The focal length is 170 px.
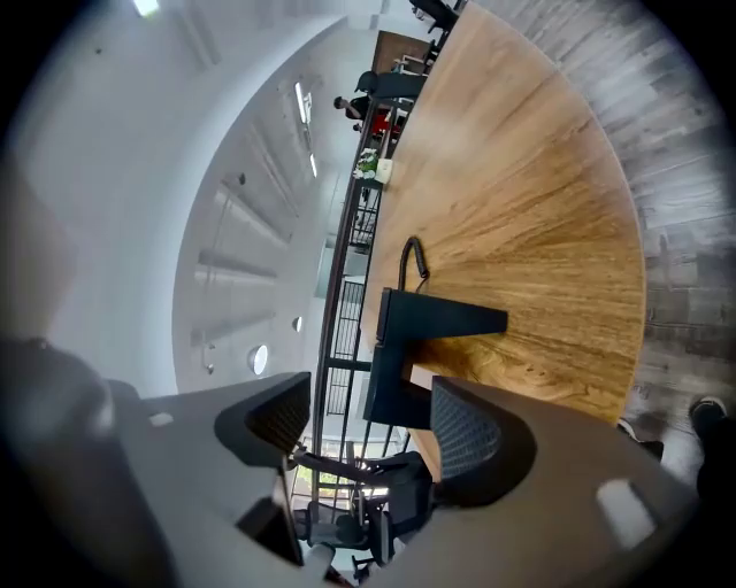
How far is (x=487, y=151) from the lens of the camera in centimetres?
16.2

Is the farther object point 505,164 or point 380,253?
point 380,253

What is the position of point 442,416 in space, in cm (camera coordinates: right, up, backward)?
(3.6, -6.1, -7.2)

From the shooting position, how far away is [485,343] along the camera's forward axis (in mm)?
150

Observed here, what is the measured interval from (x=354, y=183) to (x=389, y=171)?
33.7cm

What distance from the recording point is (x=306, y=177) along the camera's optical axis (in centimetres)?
514.3

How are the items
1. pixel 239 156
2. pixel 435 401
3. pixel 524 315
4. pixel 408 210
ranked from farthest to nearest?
pixel 239 156, pixel 408 210, pixel 524 315, pixel 435 401

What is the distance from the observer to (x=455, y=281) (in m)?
0.221

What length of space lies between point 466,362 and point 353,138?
5944 millimetres

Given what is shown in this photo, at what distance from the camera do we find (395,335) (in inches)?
5.83

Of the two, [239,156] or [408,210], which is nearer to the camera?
[408,210]

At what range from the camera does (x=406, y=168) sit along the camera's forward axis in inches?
21.37

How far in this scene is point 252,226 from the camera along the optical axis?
377.1 centimetres

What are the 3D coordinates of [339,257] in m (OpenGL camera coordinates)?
(-0.196, 0.227, -1.116)

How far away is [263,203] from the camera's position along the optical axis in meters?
3.975

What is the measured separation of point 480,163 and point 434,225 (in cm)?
13.7

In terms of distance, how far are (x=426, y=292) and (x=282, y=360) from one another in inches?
258.16

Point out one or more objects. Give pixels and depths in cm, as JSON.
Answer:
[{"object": "phone", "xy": [416, 333], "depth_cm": 14.6}]
